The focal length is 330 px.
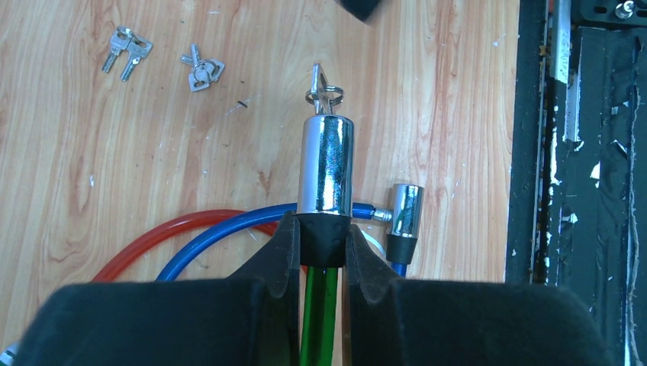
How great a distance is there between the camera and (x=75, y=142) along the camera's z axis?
28.2 cm

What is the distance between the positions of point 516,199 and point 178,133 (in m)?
0.292

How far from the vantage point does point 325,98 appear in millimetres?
140

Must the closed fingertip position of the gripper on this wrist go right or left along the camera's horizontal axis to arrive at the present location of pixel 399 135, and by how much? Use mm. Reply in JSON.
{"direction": "right", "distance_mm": 60}

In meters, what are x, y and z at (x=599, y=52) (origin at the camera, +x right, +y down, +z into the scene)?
(0.233, -0.116, 0.281)

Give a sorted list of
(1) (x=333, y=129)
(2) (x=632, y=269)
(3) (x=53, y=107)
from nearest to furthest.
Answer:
1. (1) (x=333, y=129)
2. (2) (x=632, y=269)
3. (3) (x=53, y=107)

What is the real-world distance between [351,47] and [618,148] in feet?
0.784

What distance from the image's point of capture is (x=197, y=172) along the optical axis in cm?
27.7

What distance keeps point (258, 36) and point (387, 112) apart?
5.17 inches

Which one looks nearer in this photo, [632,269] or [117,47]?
[632,269]

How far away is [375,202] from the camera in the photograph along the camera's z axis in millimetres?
272

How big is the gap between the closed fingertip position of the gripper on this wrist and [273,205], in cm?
11.4

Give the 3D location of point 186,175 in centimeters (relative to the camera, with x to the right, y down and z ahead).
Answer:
(-12.0, -0.9, 27.7)

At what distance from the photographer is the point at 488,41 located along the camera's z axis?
0.284m

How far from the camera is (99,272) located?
0.259m

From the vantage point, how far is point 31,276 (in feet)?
0.887

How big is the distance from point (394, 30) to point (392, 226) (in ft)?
0.560

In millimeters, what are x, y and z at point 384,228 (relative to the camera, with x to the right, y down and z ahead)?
(45, 34, 269)

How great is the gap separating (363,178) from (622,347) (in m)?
0.240

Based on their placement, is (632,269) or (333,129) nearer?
(333,129)

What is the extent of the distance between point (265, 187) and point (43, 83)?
0.219 meters

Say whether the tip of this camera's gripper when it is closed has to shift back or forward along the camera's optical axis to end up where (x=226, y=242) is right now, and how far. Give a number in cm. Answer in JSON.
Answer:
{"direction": "forward", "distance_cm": 12.1}

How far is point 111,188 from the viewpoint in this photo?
277 mm

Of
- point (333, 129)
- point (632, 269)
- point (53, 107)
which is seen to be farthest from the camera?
point (53, 107)

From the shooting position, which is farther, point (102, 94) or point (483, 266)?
point (102, 94)

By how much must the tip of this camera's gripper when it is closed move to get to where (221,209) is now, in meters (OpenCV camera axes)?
(-0.087, 0.000, 0.119)

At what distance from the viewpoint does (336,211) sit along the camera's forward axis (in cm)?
12.0
